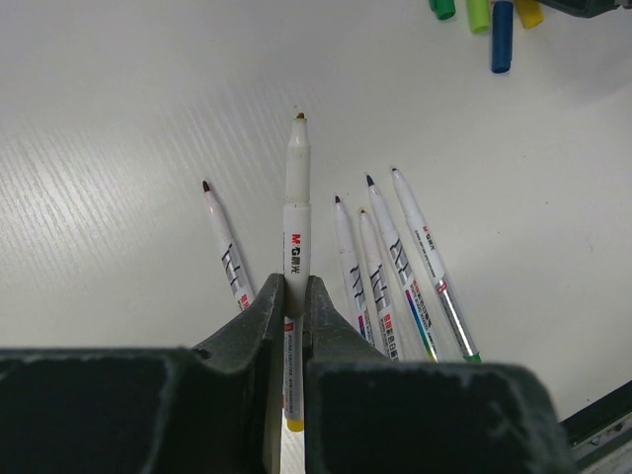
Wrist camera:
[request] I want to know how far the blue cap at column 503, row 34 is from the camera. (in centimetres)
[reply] 24.0cm
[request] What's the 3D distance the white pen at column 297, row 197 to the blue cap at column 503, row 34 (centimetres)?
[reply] 20.2cm
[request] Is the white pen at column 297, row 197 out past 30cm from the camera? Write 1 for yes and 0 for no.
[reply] 0
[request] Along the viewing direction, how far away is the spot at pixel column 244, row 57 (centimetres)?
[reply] 22.3cm
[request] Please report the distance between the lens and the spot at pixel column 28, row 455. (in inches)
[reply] 1.2in
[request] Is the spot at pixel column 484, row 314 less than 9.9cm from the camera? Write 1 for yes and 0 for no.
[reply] 0
